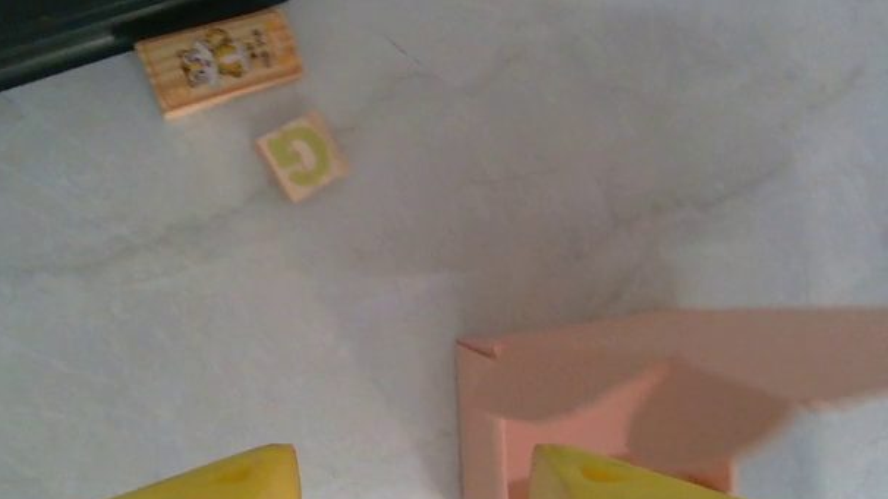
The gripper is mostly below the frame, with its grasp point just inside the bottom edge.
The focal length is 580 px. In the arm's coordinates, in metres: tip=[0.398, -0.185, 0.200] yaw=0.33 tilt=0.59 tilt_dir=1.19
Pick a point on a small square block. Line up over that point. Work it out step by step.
Small square block: pixel (301, 157)
Spot straight below the gripper: (252, 332)
Offset right in the image ≈ 0.018 m
Offset up in the image ≈ 0.076 m
Image right, in the arm's axes = (cos(yaw), sin(yaw)) = (cos(0.33), sin(0.33)) = (0.946, 0.324)
Image up, in the arm's axes = (-sin(yaw), cos(yaw)) = (-0.324, 0.946)
Move = offset right × image right + offset up × image up = 0.018 × (0.946, 0.324) + 0.076 × (-0.324, 0.946) = (-0.008, 0.078) m
New position = tip + move = (0.398, -0.185) + (-0.008, 0.078) = (0.390, -0.107) m
Distance to move = √((-0.008)² + 0.078²) = 0.078 m
Lined up before moving (within 0.02 m)? 0.078 ≥ 0.02, so no
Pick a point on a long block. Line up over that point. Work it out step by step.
Long block: pixel (219, 59)
Spot straight below the gripper: (252, 332)
Offset right in the image ≈ -0.015 m
Offset up in the image ≈ 0.113 m
Image right, in the arm's axes = (cos(yaw), sin(yaw)) = (cos(0.33), sin(0.33)) = (0.946, 0.324)
Image up, in the arm's axes = (-sin(yaw), cos(yaw)) = (-0.324, 0.946)
Move = offset right × image right + offset up × image up = -0.015 × (0.946, 0.324) + 0.113 × (-0.324, 0.946) = (-0.051, 0.102) m
New position = tip + move = (0.398, -0.185) + (-0.051, 0.102) = (0.347, -0.083) m
Distance to move = √((-0.051)² + 0.102²) = 0.114 m
Lined up before moving (within 0.02 m)? 0.114 ≥ 0.02, so no
